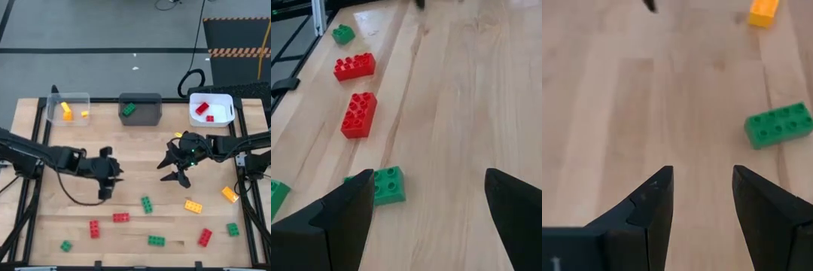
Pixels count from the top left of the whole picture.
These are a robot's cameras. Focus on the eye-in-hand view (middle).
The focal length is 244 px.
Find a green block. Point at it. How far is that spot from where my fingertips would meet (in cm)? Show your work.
Where the fingertips would meet: at (427, 178), depth ≈ 10.9 cm
Green block: at (385, 184), depth ≈ 24.6 cm
Ahead = object depth - fingertip depth = 24.6 - 10.9 = 13.7 cm
Right of the fingertips ≈ -2.9 cm
Down from the fingertips ≈ 3.0 cm
Total distance = sqrt(ahead^2 + right^2 + down^2) = sqrt(13.7^2 + (-2.9)^2 + 3.0^2) = 14.3 cm
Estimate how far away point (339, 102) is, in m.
0.37
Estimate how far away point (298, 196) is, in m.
0.29
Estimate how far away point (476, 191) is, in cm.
23.5
